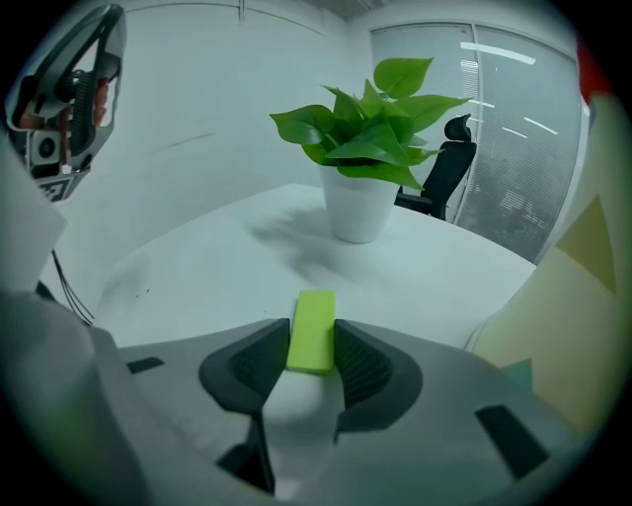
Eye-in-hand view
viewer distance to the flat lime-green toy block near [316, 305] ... 116 millimeters
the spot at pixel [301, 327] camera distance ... 105 millimeters
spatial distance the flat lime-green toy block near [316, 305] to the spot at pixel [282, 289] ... 44 millimeters
